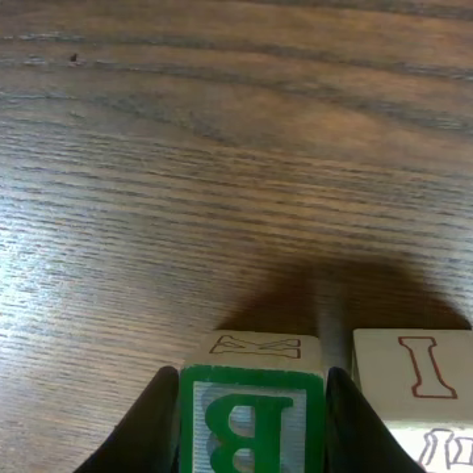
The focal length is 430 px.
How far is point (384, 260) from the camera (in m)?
0.101
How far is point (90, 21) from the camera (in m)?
0.087
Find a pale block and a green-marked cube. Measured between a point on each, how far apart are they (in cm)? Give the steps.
Pale block: pixel (431, 382), depth ~ 9.0 cm
Green-marked cube: pixel (252, 381), depth ~ 8.2 cm
Gap in the image plane ~ 3.8 cm
Depth gap = 9.0 - 8.2 = 0.8 cm
Straight-line distance = sqrt(gap in the image plane**2 + depth gap**2) = sqrt(3.8**2 + 0.8**2) = 3.9 cm
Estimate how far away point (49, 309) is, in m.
0.120
